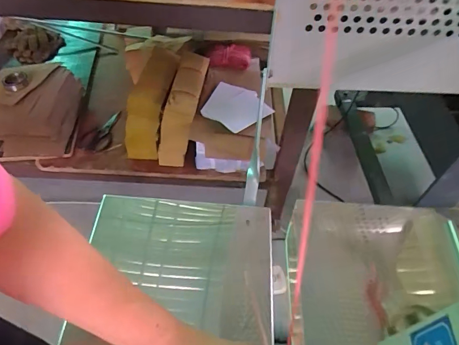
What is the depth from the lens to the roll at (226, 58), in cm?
114.6
